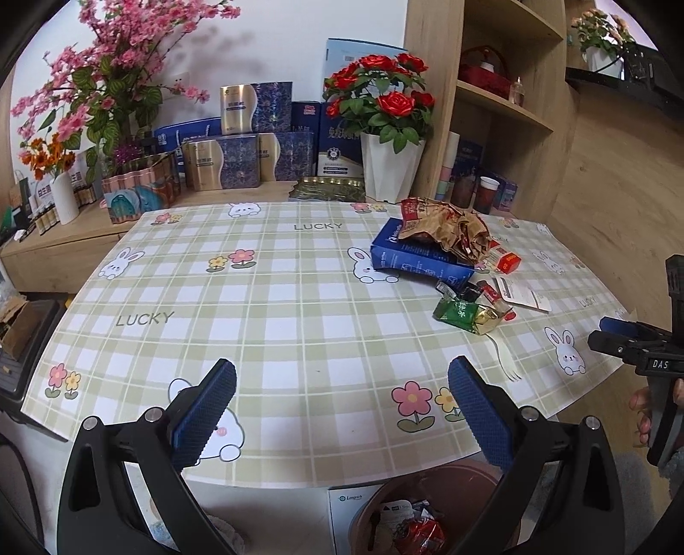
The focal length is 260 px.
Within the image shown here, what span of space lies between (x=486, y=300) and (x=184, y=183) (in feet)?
3.012

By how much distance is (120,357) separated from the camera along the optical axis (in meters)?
0.219

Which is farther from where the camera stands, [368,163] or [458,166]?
[458,166]

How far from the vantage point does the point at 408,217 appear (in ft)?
1.254

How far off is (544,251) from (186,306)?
795 millimetres

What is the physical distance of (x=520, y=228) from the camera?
0.639 m

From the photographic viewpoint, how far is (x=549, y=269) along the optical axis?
0.469 metres

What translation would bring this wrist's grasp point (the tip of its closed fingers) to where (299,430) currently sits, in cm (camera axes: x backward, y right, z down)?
(-6.9, -3.4, 9.2)

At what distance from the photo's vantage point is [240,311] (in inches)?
11.93

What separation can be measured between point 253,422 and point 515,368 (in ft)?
0.987

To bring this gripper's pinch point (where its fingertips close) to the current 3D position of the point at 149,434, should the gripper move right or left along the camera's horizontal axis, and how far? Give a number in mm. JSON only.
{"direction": "left", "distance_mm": 55}

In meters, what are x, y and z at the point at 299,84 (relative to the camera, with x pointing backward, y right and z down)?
(-0.708, -0.139, -0.688)

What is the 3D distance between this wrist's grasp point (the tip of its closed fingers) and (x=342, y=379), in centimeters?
13.0

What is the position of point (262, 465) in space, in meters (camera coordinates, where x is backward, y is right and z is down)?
(-0.171, -0.063, 0.148)

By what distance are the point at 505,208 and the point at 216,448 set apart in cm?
104.9

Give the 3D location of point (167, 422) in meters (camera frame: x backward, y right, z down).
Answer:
(-0.060, -0.054, 0.043)

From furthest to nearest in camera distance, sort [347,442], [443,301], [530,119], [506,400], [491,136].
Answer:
1. [491,136]
2. [530,119]
3. [443,301]
4. [347,442]
5. [506,400]

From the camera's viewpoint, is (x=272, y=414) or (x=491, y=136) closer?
(x=272, y=414)

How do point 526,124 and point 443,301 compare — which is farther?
point 526,124

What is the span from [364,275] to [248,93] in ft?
2.099

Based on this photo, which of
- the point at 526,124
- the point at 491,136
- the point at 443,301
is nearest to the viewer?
the point at 443,301

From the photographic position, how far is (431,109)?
0.558 meters

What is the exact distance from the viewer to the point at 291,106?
2.089 ft

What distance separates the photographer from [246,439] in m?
0.186

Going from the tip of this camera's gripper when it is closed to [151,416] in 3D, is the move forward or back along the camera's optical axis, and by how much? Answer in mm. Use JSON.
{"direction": "back", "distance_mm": 71}

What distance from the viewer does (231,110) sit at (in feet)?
1.958

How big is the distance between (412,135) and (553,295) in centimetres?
45.0
